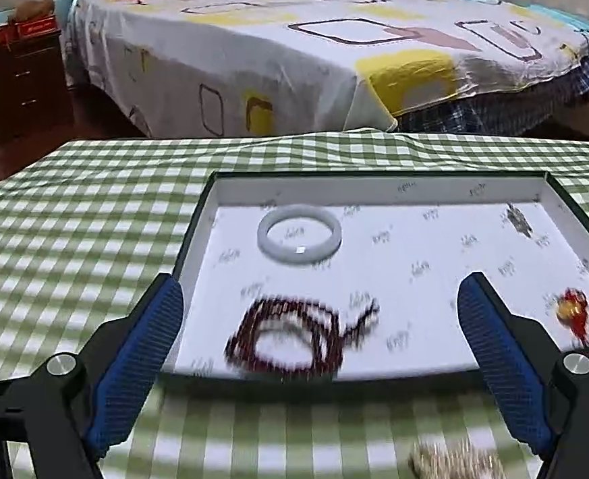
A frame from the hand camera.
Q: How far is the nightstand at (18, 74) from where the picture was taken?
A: 153.3 cm.
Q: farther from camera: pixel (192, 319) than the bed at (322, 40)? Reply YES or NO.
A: NO.
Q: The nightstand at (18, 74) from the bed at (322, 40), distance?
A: 167.5 cm.
